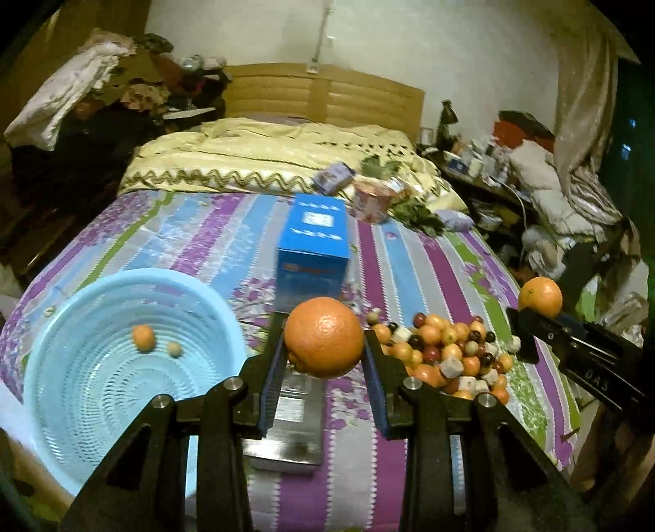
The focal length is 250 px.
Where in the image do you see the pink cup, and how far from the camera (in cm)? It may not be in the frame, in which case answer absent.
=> <372, 200>, 71.0 cm
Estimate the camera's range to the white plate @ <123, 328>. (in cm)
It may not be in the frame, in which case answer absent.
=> absent
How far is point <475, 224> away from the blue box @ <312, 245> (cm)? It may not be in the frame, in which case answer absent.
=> 139.6
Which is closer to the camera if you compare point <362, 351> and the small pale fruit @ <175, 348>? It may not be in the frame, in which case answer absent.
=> point <362, 351>
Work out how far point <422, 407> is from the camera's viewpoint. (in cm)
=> 6.5
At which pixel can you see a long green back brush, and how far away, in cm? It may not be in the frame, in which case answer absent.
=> absent
